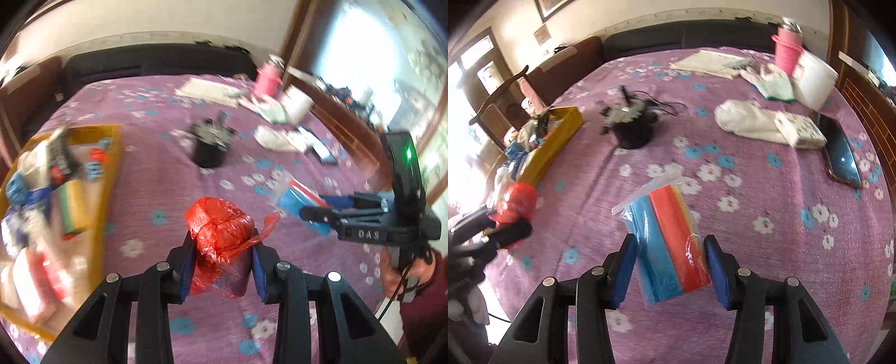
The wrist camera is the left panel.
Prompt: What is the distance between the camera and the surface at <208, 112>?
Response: approximately 40.7 centimeters

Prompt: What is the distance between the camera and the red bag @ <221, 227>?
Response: approximately 9.9 centimeters

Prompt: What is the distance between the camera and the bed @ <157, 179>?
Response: approximately 23.7 centimeters

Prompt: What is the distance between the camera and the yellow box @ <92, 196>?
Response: approximately 18.5 centimeters

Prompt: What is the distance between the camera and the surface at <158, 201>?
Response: approximately 21.4 centimeters

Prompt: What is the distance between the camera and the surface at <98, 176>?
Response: approximately 20.0 centimeters

